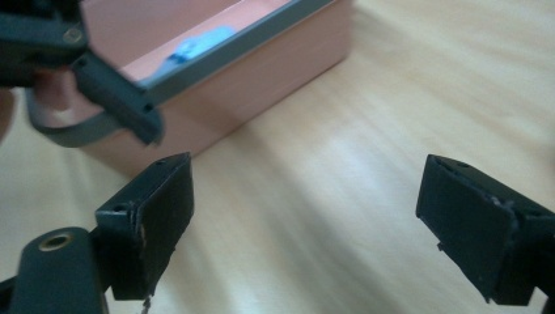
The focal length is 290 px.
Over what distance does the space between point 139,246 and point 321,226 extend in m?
0.151

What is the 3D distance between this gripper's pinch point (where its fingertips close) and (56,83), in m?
0.105

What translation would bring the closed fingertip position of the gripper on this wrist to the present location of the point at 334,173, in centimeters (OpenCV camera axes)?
(3.5, 0.6, 10.6)

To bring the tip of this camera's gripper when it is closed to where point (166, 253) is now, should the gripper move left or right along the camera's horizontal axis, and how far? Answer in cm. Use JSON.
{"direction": "left", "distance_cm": 3.8}

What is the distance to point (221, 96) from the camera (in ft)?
0.704

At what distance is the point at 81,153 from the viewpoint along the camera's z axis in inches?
10.82

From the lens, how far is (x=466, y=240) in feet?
0.232

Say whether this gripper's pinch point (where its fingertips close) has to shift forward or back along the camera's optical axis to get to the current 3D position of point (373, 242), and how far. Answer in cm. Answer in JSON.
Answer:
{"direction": "forward", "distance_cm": 7.5}

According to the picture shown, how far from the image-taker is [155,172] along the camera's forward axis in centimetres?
7.9

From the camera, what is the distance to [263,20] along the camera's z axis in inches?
7.36

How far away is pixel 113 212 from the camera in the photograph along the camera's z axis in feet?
0.200

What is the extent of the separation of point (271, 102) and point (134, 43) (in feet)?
0.620

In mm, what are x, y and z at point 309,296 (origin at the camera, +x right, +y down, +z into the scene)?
(20, 88, 178)

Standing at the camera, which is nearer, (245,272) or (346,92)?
(245,272)

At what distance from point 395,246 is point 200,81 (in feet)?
0.548

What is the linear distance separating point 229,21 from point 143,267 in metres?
0.336

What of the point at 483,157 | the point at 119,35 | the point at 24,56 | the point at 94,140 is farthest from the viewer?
the point at 119,35

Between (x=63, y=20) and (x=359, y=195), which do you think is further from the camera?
(x=359, y=195)

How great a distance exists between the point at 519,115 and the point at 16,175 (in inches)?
17.53

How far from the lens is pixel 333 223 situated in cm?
19.8

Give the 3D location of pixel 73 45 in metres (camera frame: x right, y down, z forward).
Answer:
(-0.074, -0.041, 0.103)

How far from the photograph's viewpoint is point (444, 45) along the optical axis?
10.44 inches

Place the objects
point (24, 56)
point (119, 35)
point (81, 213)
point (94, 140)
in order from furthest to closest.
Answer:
point (119, 35), point (81, 213), point (94, 140), point (24, 56)

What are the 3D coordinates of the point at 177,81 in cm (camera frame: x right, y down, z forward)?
(-6.3, -4.7, 17.9)

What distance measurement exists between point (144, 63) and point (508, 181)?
1.187 ft

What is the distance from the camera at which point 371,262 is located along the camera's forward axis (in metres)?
0.181

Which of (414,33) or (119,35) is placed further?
(119,35)
